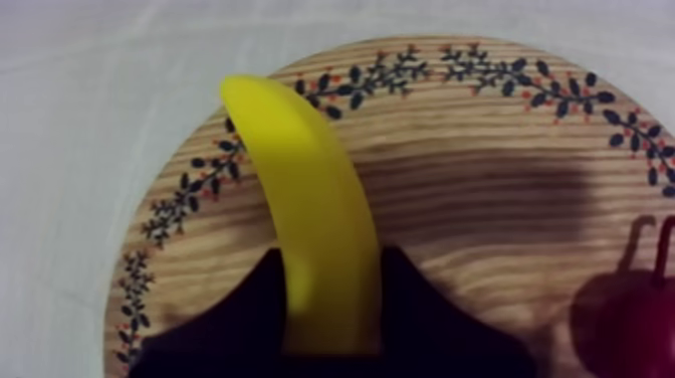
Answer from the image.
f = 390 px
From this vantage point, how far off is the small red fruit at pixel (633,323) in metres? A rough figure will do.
Approx. 0.09 m.

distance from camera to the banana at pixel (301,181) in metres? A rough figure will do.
Approx. 0.13 m.

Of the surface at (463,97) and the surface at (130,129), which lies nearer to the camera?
The surface at (463,97).

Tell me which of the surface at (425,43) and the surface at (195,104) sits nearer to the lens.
The surface at (425,43).

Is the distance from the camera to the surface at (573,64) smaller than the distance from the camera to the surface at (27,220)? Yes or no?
Yes.

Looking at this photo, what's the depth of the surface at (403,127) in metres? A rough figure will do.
Approx. 0.16 m.

